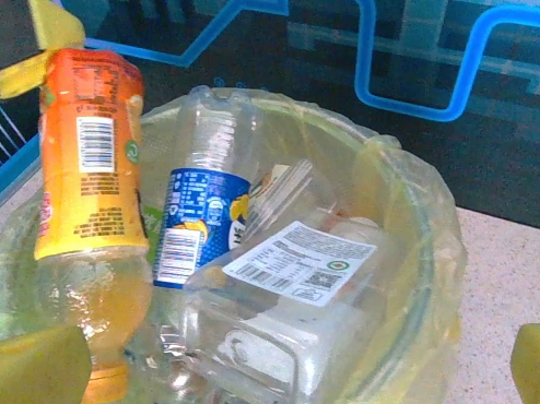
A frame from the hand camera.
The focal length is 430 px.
<question>Sharing only one half of the picture, right or left, which half would mostly show the white label at <95, 131>?
A. right B. left</question>
<answer>B</answer>
<question>If the box drawn around the blue-labelled bottle at <216, 153> is expanded until it covers the orange juice bottle at <95, 278> too, which vertical edge of the box stays where it was, the left or right one?
A. right B. left</question>
<answer>A</answer>
<question>In the camera's view, which way would the blue-labelled bottle at <216, 153> need to slide to line up with the white label at <95, 131>: right or left?
A. left B. right</question>
<answer>A</answer>
<question>Is there more horizontal room between the orange juice bottle at <95, 278> and the right edge of the photo than between it and the left edge?
A. yes B. no</question>
<answer>A</answer>
